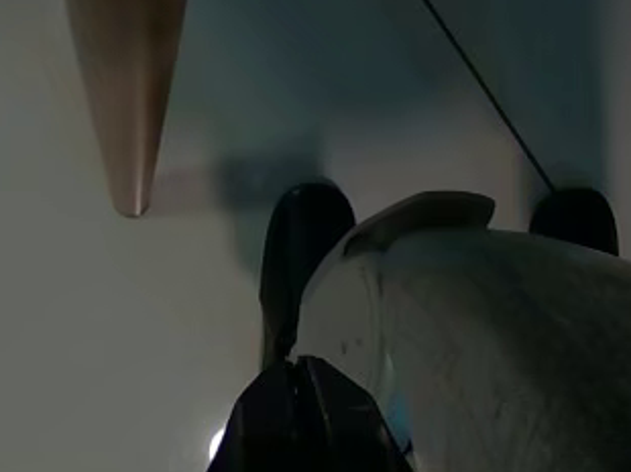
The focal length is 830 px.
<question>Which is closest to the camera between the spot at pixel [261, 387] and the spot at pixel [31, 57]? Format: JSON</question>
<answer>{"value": "spot at pixel [261, 387]"}</answer>
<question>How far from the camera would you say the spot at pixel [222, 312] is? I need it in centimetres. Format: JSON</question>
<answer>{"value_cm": 62.5}</answer>
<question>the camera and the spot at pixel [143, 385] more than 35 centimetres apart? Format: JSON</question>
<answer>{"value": true}</answer>
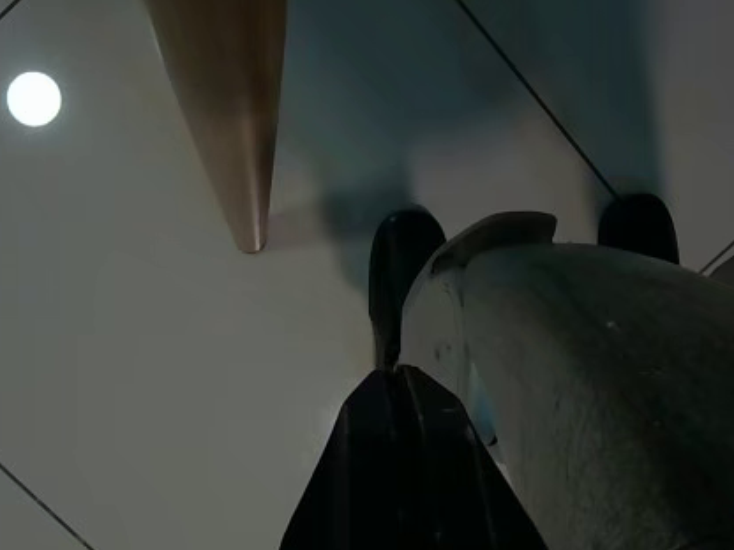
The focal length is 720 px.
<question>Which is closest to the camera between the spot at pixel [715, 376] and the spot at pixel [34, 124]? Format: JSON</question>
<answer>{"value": "spot at pixel [715, 376]"}</answer>
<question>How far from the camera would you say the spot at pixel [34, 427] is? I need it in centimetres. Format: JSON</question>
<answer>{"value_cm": 63.5}</answer>
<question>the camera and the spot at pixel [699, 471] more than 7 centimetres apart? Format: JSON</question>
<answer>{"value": true}</answer>
